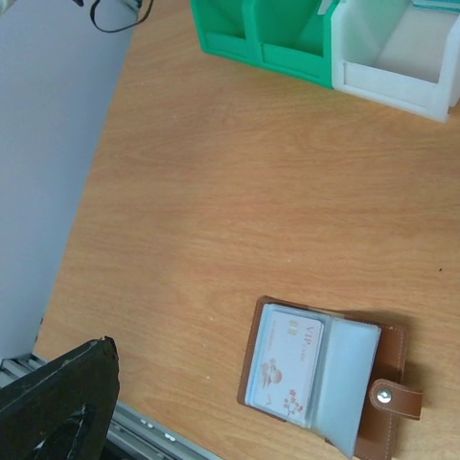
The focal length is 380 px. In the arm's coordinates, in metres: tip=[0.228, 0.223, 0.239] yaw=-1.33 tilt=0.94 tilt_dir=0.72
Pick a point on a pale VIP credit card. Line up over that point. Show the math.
Pale VIP credit card: at (285, 369)
Where the gripper would land: (456, 363)
Error right in the image ≈ -0.145 m
Error up in the image ≈ -0.006 m
Image right, in the arm's axes = (cos(yaw), sin(yaw)) = (cos(-1.33), sin(-1.33)) = (0.238, -0.971)
Image up, in the arm's axes = (-sin(yaw), cos(yaw)) = (0.971, 0.238)
Move = error right × image right + error up × image up = -0.145 × (0.238, -0.971) + (-0.006) × (0.971, 0.238) = (-0.040, 0.139) m
Goal = tip + move = (0.228, 0.223) + (-0.040, 0.139) = (0.188, 0.362) m
Distance to move = √((-0.040)² + 0.139²) = 0.145 m
Lined up to begin with (within 0.02 m)? 0.145 ≥ 0.02, so no
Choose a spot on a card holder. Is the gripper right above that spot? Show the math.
Card holder: at (359, 398)
Where the gripper would land: (456, 363)
Error right in the image ≈ -0.062 m
Error up in the image ≈ -0.024 m
Image right, in the arm's axes = (cos(yaw), sin(yaw)) = (cos(-1.33), sin(-1.33)) = (0.238, -0.971)
Image up, in the arm's axes = (-sin(yaw), cos(yaw)) = (0.971, 0.238)
Move = error right × image right + error up × image up = -0.062 × (0.238, -0.971) + (-0.024) × (0.971, 0.238) = (-0.038, 0.054) m
Goal = tip + move = (0.228, 0.223) + (-0.038, 0.054) = (0.190, 0.277) m
Distance to move = √((-0.038)² + 0.054²) = 0.066 m
Lined up (within 0.02 m)? 0.066 ≥ 0.02, so no
